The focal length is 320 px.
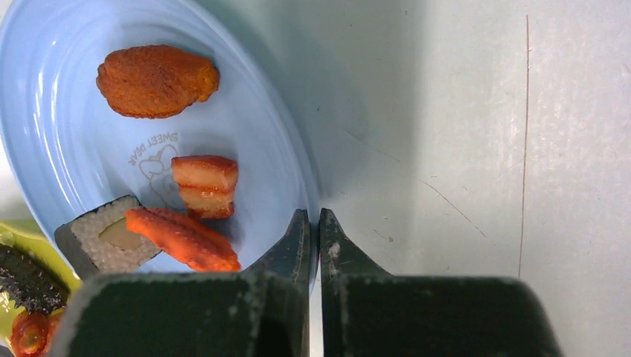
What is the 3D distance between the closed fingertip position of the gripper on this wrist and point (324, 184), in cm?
1.5

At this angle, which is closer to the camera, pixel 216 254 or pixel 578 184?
pixel 578 184

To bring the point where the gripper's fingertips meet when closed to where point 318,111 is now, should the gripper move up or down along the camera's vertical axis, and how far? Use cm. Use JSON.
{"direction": "up", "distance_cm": 4.7}

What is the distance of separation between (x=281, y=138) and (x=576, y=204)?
0.12 metres

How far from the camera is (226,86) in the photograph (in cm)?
14.5

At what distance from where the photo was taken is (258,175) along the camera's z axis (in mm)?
157

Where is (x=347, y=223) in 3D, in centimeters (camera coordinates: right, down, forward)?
(1.4, 2.1, 15.4)

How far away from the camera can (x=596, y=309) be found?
0.13m

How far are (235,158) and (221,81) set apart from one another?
37 mm

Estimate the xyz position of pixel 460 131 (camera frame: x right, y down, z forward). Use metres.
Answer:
(0.055, -0.019, 0.123)

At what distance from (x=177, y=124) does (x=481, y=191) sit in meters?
0.15

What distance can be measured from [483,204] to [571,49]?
0.06m

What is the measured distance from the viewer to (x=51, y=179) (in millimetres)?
198

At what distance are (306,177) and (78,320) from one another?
0.12 m

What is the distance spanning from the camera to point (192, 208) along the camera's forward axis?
16.6 cm

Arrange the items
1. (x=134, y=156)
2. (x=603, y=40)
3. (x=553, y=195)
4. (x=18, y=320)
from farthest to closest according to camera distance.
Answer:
(x=18, y=320) → (x=134, y=156) → (x=553, y=195) → (x=603, y=40)

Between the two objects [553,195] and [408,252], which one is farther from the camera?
[408,252]

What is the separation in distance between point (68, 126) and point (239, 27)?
0.13m

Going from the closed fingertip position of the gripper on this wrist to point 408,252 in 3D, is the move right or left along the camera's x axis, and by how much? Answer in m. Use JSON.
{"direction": "right", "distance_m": 0.043}

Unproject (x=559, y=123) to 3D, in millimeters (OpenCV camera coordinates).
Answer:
(85, -20, 111)

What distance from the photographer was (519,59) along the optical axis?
10.9cm

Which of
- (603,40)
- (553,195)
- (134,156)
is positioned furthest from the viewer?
(134,156)

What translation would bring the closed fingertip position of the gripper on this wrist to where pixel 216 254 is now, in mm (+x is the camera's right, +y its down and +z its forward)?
(-49, 20, 8)

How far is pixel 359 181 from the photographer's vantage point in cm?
14.5

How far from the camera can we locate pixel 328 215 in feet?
0.43

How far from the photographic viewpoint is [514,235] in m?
0.13

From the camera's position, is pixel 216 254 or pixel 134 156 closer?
pixel 216 254
